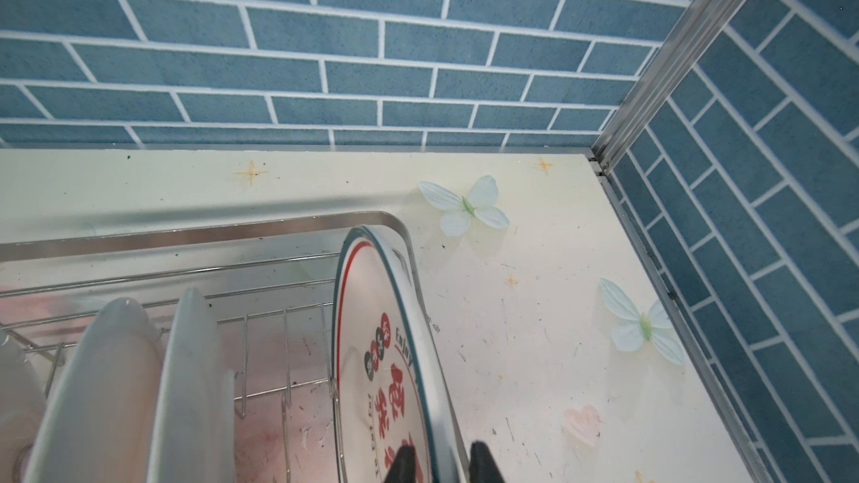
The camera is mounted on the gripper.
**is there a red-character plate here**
yes

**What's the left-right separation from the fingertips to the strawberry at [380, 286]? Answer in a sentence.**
I can't see the strawberry here.

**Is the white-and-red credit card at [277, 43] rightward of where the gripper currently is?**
I don't see the white-and-red credit card anywhere in the frame.

